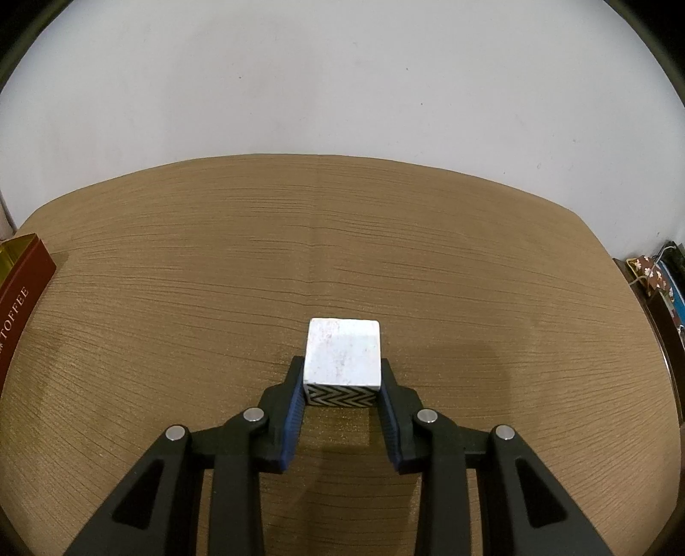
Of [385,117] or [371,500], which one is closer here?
[371,500]

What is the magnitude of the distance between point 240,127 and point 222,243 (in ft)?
0.70

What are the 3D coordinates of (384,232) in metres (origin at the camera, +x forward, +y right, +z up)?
(0.209, 0.035, 0.051)

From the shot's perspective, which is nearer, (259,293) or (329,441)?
(329,441)

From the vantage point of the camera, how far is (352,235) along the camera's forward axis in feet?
0.67

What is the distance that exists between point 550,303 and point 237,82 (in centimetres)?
42.8

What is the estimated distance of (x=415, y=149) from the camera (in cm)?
30.7

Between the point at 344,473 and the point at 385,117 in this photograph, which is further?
the point at 385,117

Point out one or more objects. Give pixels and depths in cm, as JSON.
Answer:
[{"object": "white chevron-sided cube", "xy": [343, 359], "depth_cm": 10.3}, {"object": "tan wood-grain worktop", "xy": [300, 265], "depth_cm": 17.9}]

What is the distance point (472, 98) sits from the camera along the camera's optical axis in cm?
23.9

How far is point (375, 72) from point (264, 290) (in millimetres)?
291

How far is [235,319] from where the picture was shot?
14.9cm

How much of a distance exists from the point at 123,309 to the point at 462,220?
1.018 ft

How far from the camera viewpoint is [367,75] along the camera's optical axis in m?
0.23

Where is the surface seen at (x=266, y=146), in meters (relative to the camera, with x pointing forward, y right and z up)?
(0.306, -0.104, 0.204)

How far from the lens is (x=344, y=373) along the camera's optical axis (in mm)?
99

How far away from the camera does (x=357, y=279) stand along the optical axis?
175 mm

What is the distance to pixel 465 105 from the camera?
0.25 metres
